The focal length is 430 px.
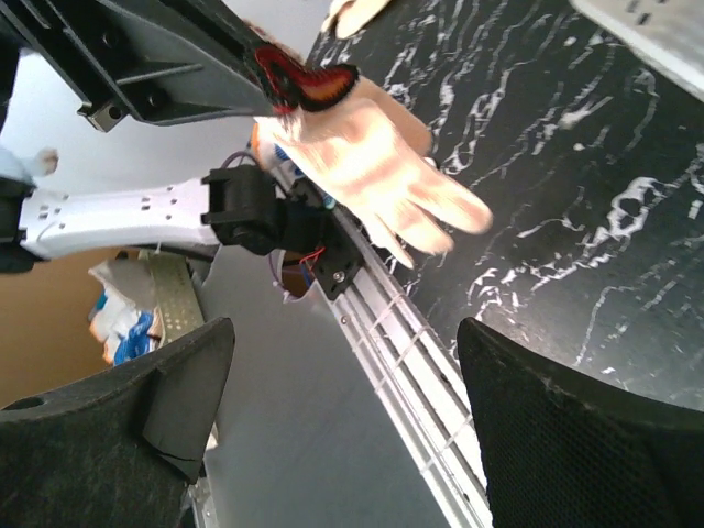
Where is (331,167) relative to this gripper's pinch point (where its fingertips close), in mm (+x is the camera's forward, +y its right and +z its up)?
(90, -9, 75)

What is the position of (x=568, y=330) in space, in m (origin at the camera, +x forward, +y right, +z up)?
(0.309, 0.155, -0.045)

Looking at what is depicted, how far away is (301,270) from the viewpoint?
0.58 m

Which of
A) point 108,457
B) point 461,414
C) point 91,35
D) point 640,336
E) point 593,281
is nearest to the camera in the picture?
point 108,457

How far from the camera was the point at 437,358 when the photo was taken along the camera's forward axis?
0.40 meters

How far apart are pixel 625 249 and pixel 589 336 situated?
2.51 inches

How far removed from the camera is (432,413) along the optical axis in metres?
0.40

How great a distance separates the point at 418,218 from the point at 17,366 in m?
1.29

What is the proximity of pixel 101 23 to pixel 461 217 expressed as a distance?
0.619 feet

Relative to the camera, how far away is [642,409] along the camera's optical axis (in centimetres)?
6.9

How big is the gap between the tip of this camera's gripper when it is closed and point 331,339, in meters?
0.37

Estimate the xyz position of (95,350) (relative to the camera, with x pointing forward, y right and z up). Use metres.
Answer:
(1.178, -0.710, -0.225)

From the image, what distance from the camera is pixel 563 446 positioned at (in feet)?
0.25

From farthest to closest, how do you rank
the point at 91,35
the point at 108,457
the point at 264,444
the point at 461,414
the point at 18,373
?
the point at 18,373, the point at 264,444, the point at 461,414, the point at 91,35, the point at 108,457

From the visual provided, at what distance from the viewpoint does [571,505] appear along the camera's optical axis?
0.240 ft

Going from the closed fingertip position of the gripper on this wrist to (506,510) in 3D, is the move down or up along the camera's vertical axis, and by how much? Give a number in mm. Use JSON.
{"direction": "down", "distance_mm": 39}

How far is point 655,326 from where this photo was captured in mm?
269

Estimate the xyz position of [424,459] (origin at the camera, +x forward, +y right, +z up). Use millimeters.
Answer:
(389, 65, -173)

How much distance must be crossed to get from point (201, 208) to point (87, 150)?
35.8 cm

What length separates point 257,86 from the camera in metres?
0.17

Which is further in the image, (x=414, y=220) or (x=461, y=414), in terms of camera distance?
(x=461, y=414)

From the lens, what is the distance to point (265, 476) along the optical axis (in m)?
0.58

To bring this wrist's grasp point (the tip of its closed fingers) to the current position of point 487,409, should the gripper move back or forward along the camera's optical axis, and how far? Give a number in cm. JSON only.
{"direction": "back", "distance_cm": 3.3}

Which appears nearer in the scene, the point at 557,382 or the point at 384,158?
the point at 557,382

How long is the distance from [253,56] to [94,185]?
674 millimetres

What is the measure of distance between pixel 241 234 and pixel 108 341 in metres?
0.58

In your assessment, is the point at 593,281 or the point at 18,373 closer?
the point at 593,281
